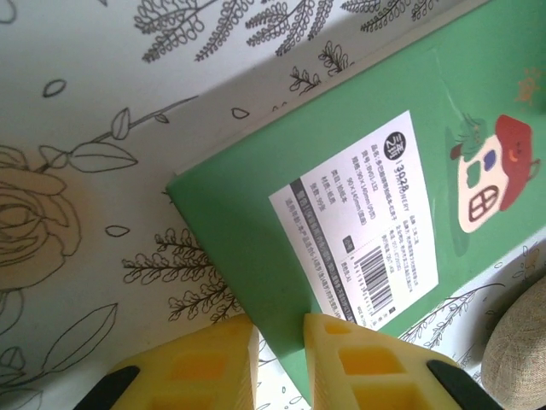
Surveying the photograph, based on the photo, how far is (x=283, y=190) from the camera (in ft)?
0.24

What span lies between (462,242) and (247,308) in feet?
0.24

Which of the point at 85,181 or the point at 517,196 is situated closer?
the point at 85,181

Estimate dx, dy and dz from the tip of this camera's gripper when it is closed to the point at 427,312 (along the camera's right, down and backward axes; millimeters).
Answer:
(50, 2, -19)

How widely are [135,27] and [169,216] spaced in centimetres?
3.9

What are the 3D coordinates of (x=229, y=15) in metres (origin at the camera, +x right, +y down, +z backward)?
(-0.010, -0.040, -0.069)

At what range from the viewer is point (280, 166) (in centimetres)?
7.1

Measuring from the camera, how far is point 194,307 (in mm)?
88

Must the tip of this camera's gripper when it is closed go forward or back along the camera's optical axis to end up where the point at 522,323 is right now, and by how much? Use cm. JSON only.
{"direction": "forward", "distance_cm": 6.6}

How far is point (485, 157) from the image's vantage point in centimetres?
9.7

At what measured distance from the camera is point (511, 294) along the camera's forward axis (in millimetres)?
188

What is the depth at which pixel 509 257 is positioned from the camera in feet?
0.56

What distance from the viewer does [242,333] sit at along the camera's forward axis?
0.08 m

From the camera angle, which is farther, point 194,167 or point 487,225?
point 487,225

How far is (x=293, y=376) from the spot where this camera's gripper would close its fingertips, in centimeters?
1.7

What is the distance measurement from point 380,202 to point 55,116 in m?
0.07

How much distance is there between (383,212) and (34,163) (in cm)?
7.8

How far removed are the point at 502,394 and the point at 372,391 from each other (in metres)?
0.15

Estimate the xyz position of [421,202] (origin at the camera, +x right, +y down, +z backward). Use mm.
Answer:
(40, -1, -91)

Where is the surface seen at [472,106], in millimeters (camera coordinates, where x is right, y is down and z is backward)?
(53, -27, -88)

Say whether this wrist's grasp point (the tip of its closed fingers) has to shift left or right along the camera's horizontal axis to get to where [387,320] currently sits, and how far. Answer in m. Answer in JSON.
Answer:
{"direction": "right", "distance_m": 0.033}

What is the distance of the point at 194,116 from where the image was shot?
0.236 ft

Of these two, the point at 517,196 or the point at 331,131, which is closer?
the point at 331,131

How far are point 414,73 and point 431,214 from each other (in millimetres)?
40

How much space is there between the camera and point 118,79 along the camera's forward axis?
0.06 metres
